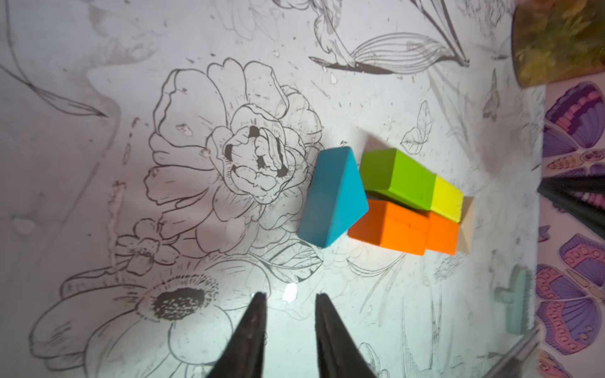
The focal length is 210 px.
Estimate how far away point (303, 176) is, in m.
0.144
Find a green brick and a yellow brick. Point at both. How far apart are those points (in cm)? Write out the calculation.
Green brick: pixel (394, 176), depth ~ 15.0 cm
Yellow brick: pixel (448, 197), depth ~ 19.5 cm
Offset across the image ~ 7.4 cm
Depth offset = 19.5 - 15.0 = 4.5 cm
Distance = sqrt(offset across the image**2 + depth offset**2) = sqrt(7.4**2 + 4.5**2) = 8.7 cm
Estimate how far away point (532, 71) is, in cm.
37.8
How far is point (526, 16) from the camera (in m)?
0.378
